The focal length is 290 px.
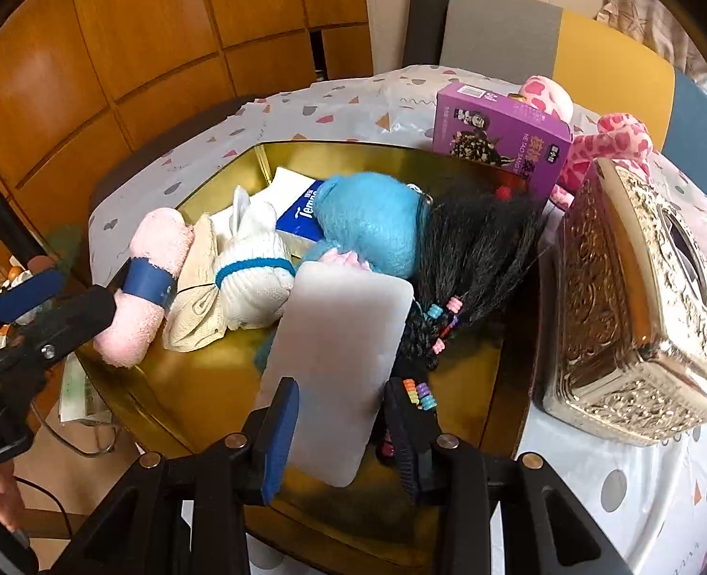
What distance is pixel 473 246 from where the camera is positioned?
143 mm

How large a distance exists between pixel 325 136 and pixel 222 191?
0.189 meters

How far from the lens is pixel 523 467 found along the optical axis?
2.35 inches

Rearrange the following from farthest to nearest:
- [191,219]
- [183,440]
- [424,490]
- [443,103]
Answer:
[191,219], [443,103], [183,440], [424,490]

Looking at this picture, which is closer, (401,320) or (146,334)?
(401,320)

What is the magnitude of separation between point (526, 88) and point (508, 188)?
0.173 meters

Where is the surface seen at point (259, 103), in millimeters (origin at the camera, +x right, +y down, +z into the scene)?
(-209, -431, 554)

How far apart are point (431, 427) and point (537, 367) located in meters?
0.127

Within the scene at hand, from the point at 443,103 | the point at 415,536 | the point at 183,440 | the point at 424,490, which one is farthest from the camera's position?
the point at 443,103

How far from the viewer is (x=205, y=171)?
375 millimetres

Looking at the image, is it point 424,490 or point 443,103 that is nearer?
point 424,490

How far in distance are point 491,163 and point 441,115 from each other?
0.059 meters

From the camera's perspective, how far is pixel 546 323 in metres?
0.180

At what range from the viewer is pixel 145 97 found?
556mm

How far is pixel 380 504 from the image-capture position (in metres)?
0.122

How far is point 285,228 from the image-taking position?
0.208 meters

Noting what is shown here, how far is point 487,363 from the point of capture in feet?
0.539

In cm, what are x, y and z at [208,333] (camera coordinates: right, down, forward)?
(-9.3, 2.9, 17.1)

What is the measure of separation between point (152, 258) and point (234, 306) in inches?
3.37

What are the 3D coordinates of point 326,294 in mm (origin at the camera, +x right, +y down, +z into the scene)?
(-12, 3, 135)

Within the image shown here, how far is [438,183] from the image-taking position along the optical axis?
0.812 feet

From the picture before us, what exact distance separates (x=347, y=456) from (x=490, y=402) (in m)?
0.091
